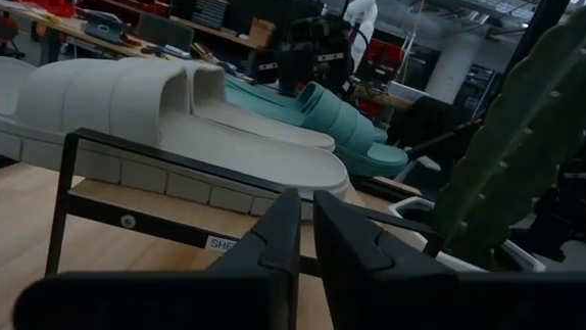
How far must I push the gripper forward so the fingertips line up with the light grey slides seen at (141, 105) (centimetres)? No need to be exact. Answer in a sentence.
Ignoring sideways offset, the light grey slides seen at (141, 105) is ahead of the fingertips along the gripper's axis by 7 cm.

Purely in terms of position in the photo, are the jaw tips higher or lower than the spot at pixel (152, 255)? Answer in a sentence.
The jaw tips are higher in the photo.

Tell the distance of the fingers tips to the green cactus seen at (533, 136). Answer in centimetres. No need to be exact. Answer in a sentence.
From the end effector fingertips to the green cactus seen at (533, 136) it is 24 cm.

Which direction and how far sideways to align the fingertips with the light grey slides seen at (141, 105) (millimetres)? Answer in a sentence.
The horizontal offset in the image from the tool tip to the light grey slides seen at (141, 105) is 81 mm left.

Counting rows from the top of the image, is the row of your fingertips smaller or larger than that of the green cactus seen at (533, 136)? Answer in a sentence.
The row number is larger for the fingertips.

